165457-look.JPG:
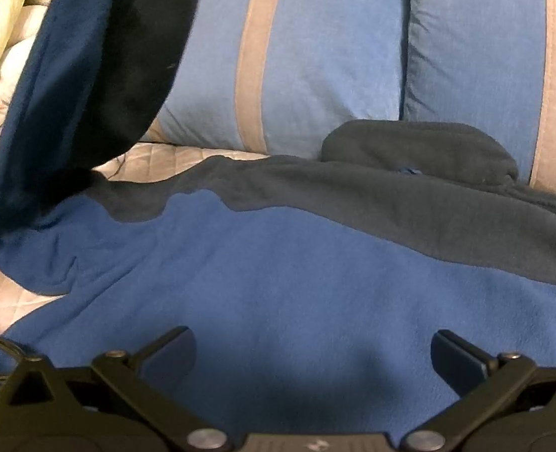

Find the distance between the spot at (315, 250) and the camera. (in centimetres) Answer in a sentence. The camera is 27.4 cm from the spot at (315, 250).
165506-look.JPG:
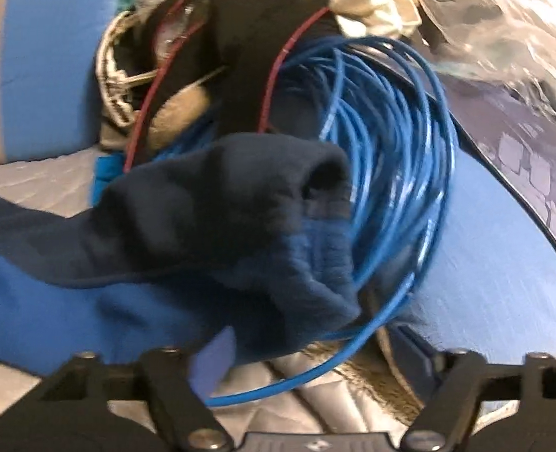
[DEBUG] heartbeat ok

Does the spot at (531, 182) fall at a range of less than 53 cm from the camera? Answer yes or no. yes
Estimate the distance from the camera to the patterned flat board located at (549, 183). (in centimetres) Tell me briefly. About 25.4 cm from the camera.
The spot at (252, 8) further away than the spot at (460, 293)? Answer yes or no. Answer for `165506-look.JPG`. yes
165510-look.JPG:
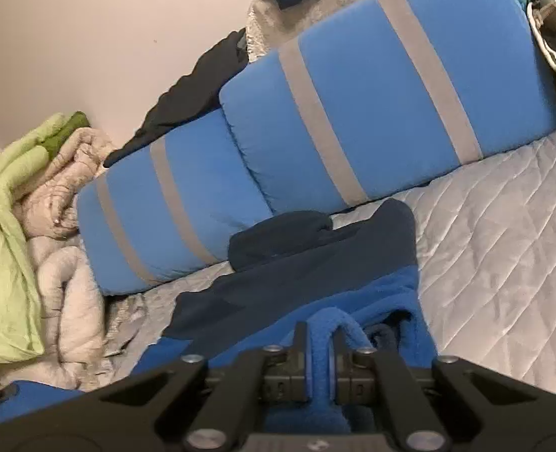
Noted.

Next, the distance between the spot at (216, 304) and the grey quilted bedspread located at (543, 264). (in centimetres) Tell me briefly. Approximately 47.0 cm.
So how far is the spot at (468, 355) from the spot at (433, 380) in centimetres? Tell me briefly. Roughly 29.5 cm in a straight line.
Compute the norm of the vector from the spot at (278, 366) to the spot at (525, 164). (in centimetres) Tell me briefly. About 54.6 cm.
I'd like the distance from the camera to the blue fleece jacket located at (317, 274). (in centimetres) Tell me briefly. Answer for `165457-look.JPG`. Close to 25.1 cm.
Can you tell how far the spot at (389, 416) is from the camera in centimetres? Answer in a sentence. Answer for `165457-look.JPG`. The depth is 16.8 cm.
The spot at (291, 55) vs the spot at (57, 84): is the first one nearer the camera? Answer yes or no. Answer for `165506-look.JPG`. yes
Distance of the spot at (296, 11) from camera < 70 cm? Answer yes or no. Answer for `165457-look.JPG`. yes
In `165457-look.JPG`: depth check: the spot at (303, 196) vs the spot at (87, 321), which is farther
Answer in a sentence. The more distant is the spot at (303, 196).
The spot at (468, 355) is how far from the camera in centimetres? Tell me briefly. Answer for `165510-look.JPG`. About 31.9 cm.
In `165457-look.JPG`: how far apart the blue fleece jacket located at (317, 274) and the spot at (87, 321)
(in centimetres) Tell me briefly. Estimated: 17.0 cm.
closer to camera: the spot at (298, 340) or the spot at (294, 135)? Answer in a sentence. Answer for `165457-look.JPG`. The spot at (298, 340) sits closer.
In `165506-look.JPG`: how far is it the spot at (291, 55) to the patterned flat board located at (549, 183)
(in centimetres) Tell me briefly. Straight line: 24.9 cm.
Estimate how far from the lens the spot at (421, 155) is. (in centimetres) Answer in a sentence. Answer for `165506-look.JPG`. It's about 22.5 cm away.
